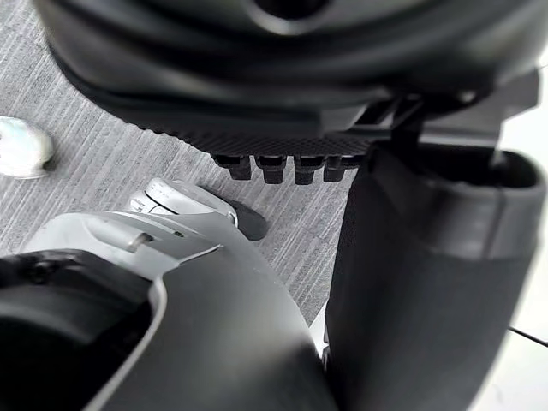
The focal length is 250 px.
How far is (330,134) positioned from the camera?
65mm

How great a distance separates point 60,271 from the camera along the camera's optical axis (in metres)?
0.061

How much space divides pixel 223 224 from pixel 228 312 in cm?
11.6

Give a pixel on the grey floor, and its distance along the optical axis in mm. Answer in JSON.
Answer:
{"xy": [86, 154], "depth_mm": 547}

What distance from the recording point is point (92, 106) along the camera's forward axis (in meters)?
0.540

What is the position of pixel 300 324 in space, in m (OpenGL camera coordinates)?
(0.007, -0.046, -0.111)

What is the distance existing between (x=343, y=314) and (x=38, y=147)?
71.7cm

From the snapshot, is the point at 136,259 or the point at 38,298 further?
the point at 136,259

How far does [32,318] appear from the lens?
1.86 inches

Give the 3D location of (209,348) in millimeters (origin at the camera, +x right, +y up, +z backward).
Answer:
(-19, -32, -64)

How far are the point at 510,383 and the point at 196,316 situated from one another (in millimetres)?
306

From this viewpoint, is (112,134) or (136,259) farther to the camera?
(112,134)

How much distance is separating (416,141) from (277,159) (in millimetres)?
73

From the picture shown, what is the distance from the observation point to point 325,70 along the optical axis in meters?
0.047

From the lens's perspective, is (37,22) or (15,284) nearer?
(15,284)

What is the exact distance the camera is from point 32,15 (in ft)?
1.665

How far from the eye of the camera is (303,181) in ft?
0.504

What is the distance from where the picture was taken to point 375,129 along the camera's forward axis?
61 mm
